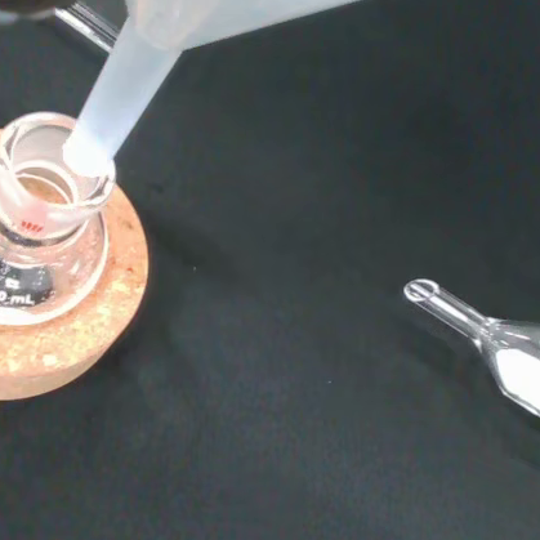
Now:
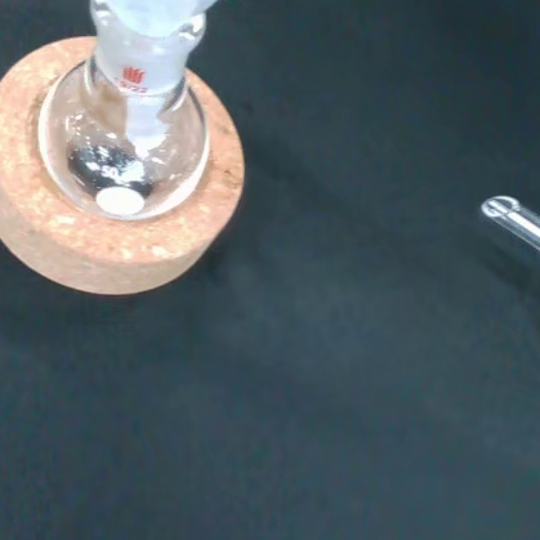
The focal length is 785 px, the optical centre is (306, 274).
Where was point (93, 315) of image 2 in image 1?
out of view
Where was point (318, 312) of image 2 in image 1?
[231, 408]
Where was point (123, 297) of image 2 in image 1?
[15, 401]
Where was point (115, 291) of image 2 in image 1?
[6, 397]
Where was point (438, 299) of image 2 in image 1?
[359, 388]
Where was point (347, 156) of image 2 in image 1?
[265, 240]
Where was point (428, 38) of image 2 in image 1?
[351, 115]
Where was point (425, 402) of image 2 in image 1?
[344, 500]
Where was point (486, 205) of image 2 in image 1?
[408, 288]
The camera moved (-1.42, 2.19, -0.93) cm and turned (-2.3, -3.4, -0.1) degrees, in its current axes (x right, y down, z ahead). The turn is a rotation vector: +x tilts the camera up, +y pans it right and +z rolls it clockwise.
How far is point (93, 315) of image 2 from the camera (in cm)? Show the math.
In image 1: out of view, so can't triangulate
Estimated depth ~ 25.1 cm
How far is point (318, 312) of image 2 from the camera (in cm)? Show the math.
In image 1: (231, 408)
Lens distortion: small
Corrected for the turn = (231, 408) rotated by (2.3, 3.4, 0.1) degrees = (278, 375)
Disparity in y = 375 - 312 = 63 px
Pixels from centre = 375 - 274 = 101 px
Depth = (focal length * move down - pixels from centre * move ahead) / disparity = (785 * 2.19 - 101 * (-0.93)) / 63 = (1719.15 - (-93.93)) / 63 = 1813.08 / 63 = 28.8 cm
